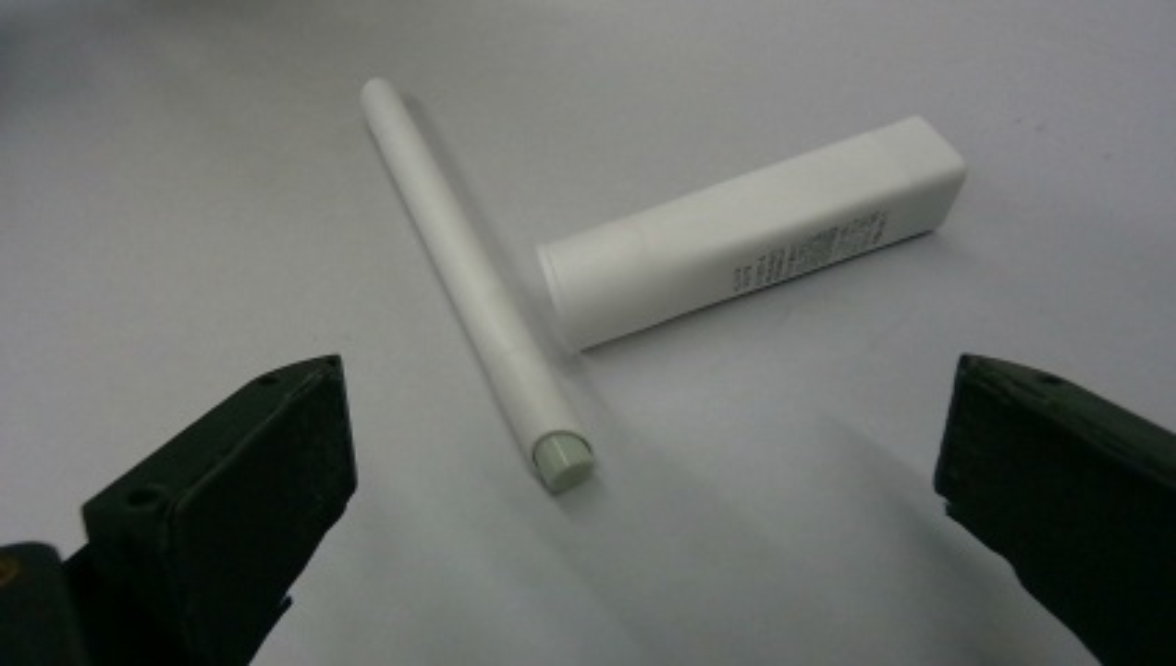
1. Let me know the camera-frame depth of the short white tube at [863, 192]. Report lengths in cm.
The depth of the short white tube at [863, 192] is 12.1 cm.
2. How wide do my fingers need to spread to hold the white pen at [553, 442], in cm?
For the white pen at [553, 442], the width is 1.1 cm.
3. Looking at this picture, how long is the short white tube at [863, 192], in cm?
End to end, the short white tube at [863, 192] spans about 8.7 cm.
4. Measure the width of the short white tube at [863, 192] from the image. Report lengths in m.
The short white tube at [863, 192] is roughly 0.023 m across.
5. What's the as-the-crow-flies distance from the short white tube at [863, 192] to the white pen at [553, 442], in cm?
A string stretched from the short white tube at [863, 192] to the white pen at [553, 442] would measure 8.0 cm.
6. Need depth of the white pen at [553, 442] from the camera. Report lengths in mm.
Relative to the camera, the white pen at [553, 442] sits at a depth of 115 mm.
